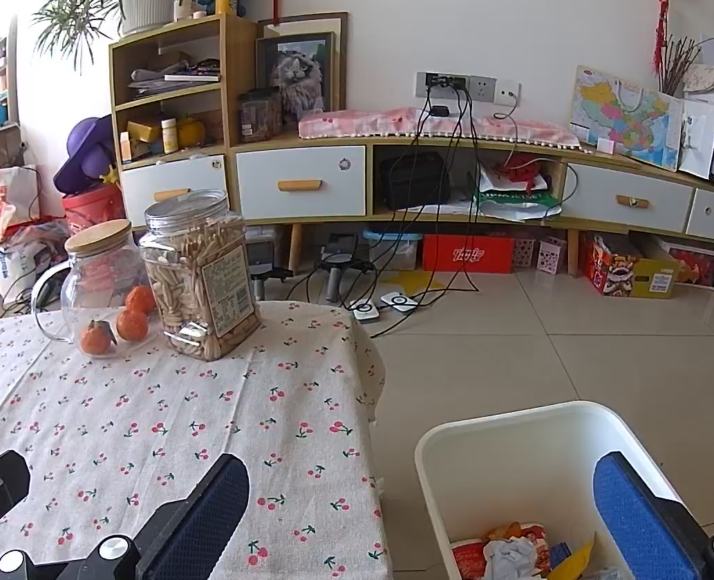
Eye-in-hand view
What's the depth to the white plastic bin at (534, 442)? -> about 39.6 centimeters
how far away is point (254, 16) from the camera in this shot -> about 117.4 centimeters
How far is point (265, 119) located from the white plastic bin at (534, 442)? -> about 112.3 centimeters
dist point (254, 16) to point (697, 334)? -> about 169.1 centimeters
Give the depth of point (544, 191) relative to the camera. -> about 113.5 centimeters
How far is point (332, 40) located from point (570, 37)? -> about 77.7 centimeters
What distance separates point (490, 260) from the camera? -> about 125.7 centimeters
